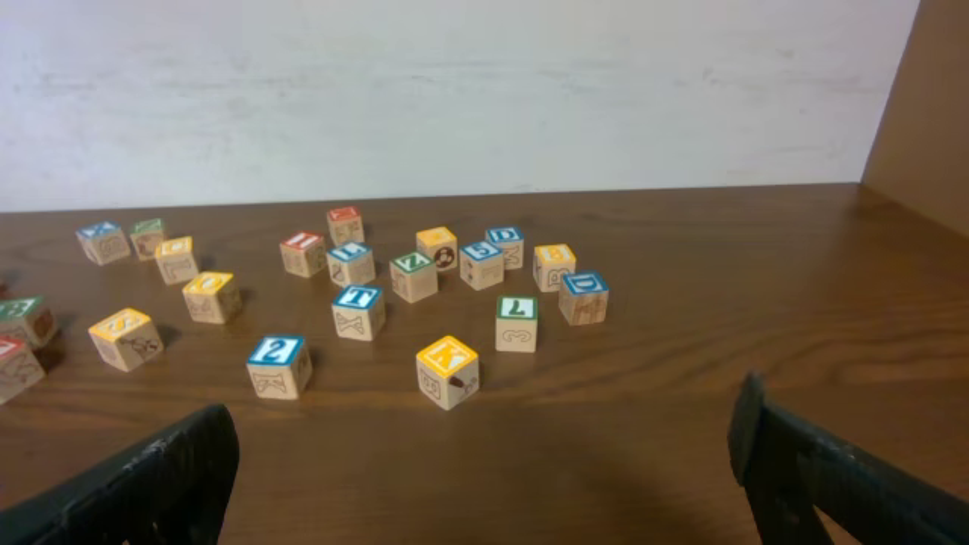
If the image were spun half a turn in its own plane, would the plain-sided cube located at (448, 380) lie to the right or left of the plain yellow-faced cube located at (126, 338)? Left.
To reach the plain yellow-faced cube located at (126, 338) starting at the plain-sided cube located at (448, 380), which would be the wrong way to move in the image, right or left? Right.
